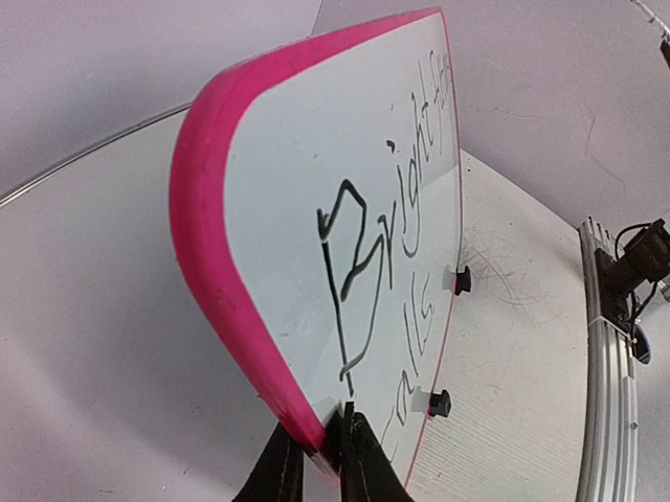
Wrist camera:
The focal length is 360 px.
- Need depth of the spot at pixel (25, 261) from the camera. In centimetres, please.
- The camera is 26.4 cm from the spot at pixel (25, 261).
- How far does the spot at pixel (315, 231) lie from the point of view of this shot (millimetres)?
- That's 74 mm.
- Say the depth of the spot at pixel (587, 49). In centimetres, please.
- It's 46.1 cm away.
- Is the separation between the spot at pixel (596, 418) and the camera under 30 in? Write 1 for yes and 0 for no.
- 1
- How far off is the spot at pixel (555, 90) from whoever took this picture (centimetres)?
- 53.9 cm.
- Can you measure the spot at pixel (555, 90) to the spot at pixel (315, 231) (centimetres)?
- It comes to 70.2 cm.
